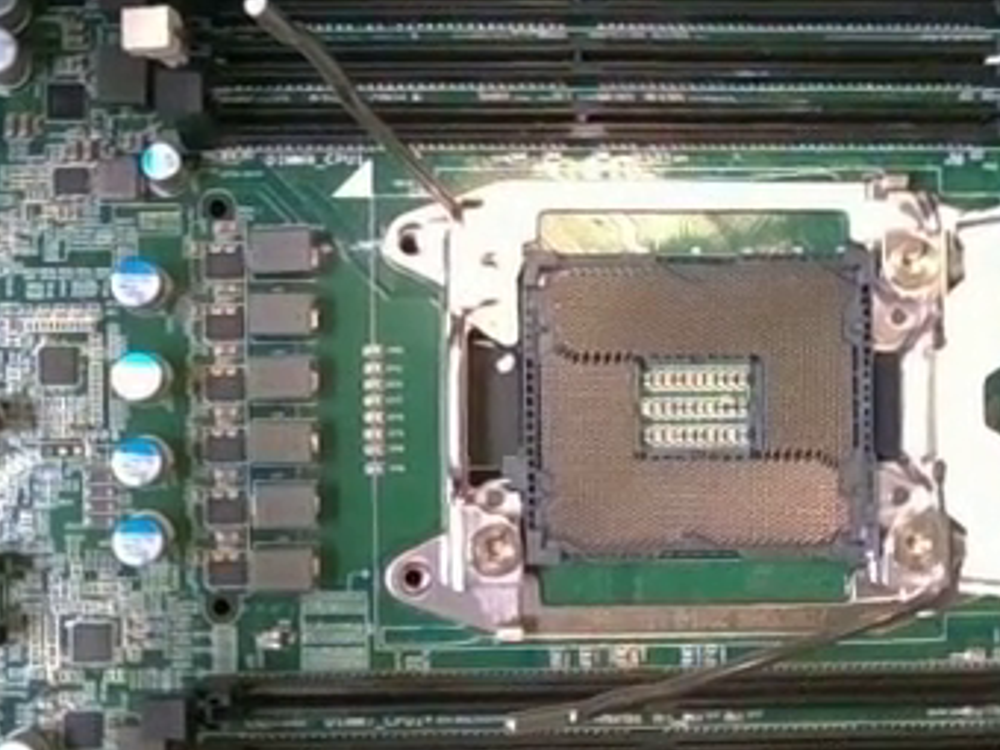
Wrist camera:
[request] Dragging the CPU socket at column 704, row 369 to the right in the image: toward the centre or away from the centre?
[reply] away from the centre
[request] Which way does the CPU socket travel if it's shoved inward, toward the photo's middle, right or left?
[reply] left
